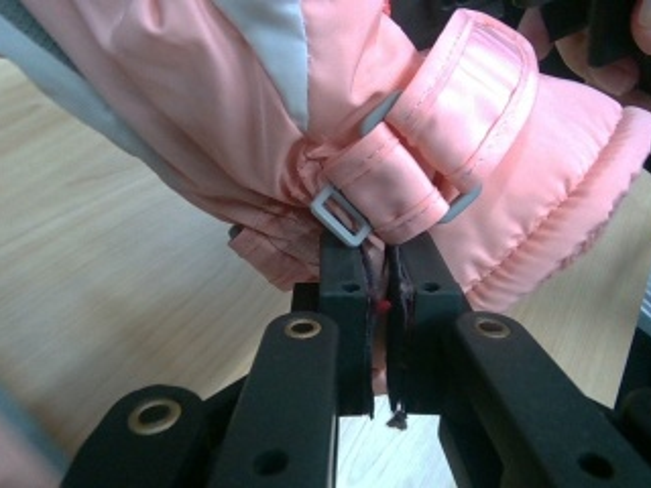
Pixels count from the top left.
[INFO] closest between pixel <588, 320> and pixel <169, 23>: pixel <169, 23>
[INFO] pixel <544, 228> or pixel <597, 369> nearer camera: pixel <544, 228>
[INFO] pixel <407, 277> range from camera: 84 mm
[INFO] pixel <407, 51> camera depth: 93 mm
